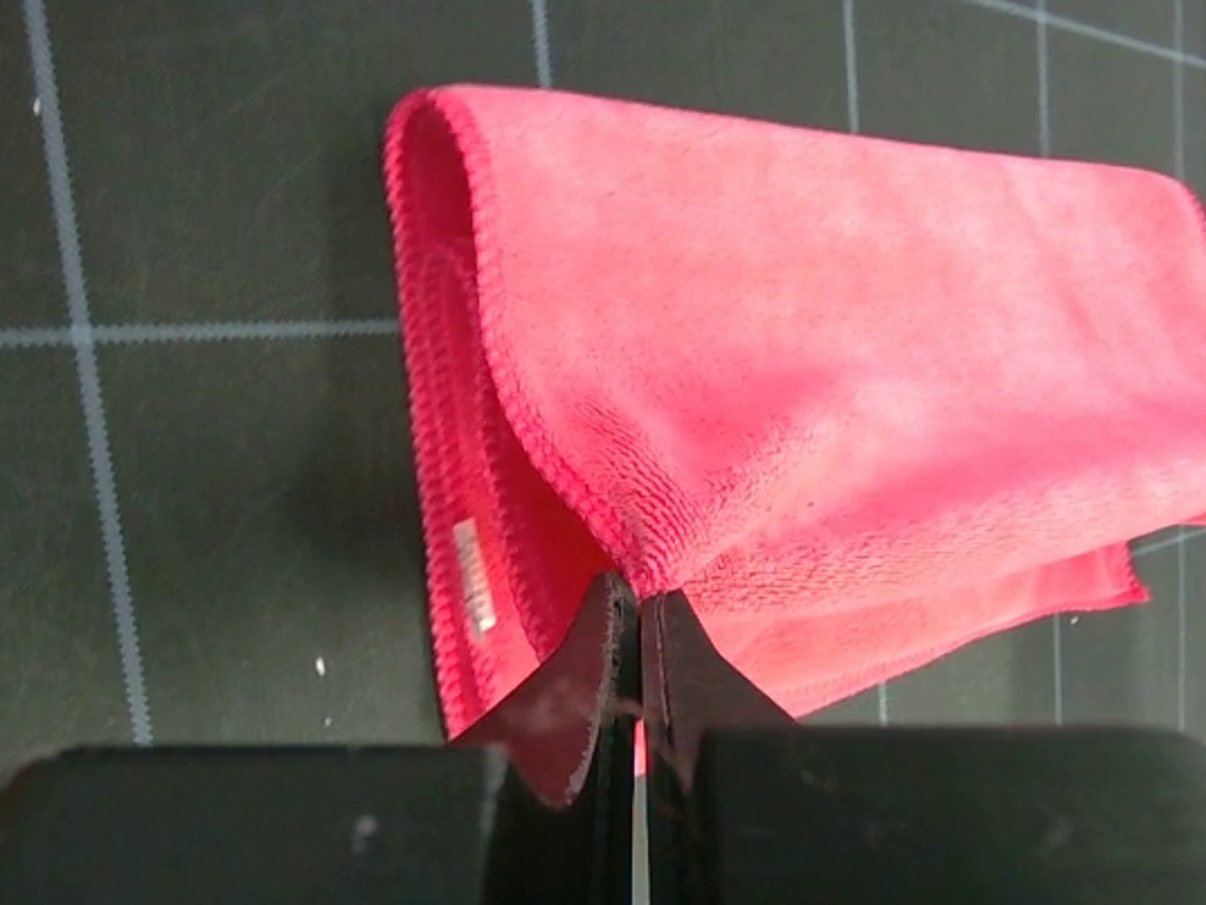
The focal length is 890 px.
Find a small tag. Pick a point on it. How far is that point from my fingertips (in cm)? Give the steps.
Where the fingertips would meet: at (639, 604), depth ≈ 14.9 cm
Small tag: at (473, 570), depth ≈ 20.5 cm
Forward = object depth − fingertip depth = 20.5 − 14.9 = 5.6 cm
Right of the fingertips ≈ -4.0 cm
Down from the fingertips ≈ -0.1 cm
Straight-line distance = √(forward² + right² + down²) = √(5.6² + (-4.0)² + (-0.1)²) = 6.9 cm
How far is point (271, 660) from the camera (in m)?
0.188
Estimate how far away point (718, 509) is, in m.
0.158
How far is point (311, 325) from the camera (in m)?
0.189
